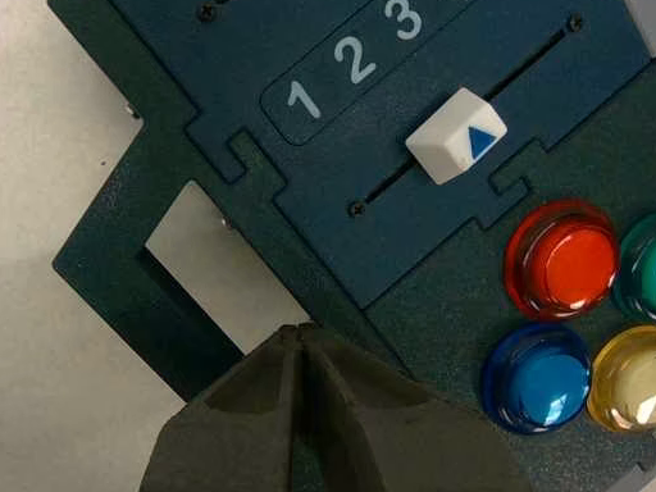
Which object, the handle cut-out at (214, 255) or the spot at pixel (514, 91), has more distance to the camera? the handle cut-out at (214, 255)
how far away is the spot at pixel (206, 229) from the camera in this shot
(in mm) 212 millimetres
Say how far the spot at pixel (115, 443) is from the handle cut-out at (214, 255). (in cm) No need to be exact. 9 centimetres
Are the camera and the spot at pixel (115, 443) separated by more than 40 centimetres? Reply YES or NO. NO
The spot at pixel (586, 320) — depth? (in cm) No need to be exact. 16 centimetres
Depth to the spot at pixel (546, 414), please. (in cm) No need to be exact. 15 centimetres
